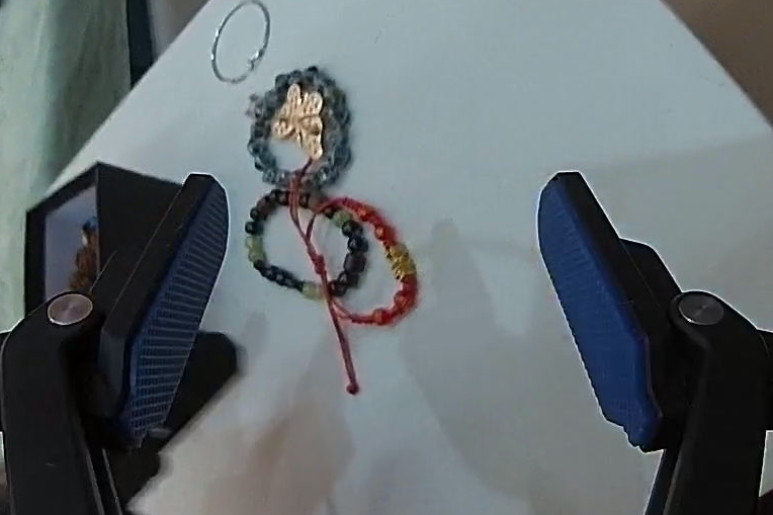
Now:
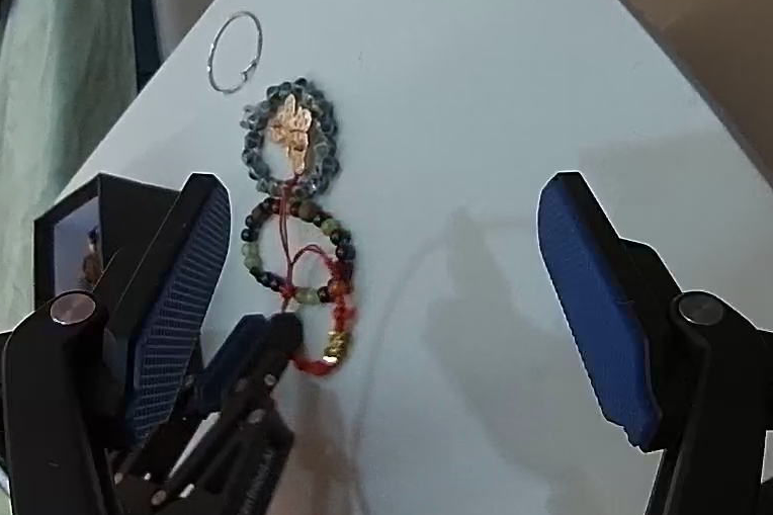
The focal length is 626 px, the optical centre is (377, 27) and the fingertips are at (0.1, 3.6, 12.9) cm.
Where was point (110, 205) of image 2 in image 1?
[108, 196]
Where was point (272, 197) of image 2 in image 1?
[279, 189]
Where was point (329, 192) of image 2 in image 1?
[340, 183]
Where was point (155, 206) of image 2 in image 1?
[153, 201]
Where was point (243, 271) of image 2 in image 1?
[245, 267]
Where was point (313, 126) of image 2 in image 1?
[325, 113]
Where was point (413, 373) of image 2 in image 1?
[420, 373]
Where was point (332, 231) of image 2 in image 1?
[344, 223]
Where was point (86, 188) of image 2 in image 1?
[82, 178]
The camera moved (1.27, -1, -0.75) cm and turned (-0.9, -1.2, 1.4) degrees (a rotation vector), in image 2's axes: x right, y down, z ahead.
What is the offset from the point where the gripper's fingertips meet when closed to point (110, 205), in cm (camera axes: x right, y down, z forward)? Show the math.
Match in image 1: (108, 196)
Lens distortion: too large to triangulate
Depth by eye ~ 30.7 cm
Right of the camera ~ -14.4 cm
Down from the camera ~ 9.6 cm
From the fingertips = (right, down, depth) - fingertips = (-14.4, 9.6, 30.7) - (0.1, 3.6, 12.9) = (-14.5, 6.0, 17.8) cm
Is that point where the fingertips would close? no
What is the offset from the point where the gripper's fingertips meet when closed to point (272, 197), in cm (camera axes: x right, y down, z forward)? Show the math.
Match in image 1: (279, 189)
Lens distortion: small
With the camera's turn undone = (279, 189) rotated by (0.9, 1.2, -1.4) degrees = (297, 180)
Shift in x = 297 - 272 = 25 px
Pixels from centre = 297 - 377 = -80 px
Depth = (focal length * move right - pixels from centre * move ahead) / shift = (626 * 1.27 - (-80) * (-0.75)) / 25 = (795.02 - 60) / 25 = 735.02 / 25 = 29.4 cm
Right of the camera ~ -5.1 cm
Down from the camera ~ 8.3 cm
From the fingertips = (right, down, depth) - fingertips = (-5.1, 8.3, 29.4) - (0.1, 3.6, 12.9) = (-5.2, 4.7, 16.5) cm
Is that point where the fingertips would close? no
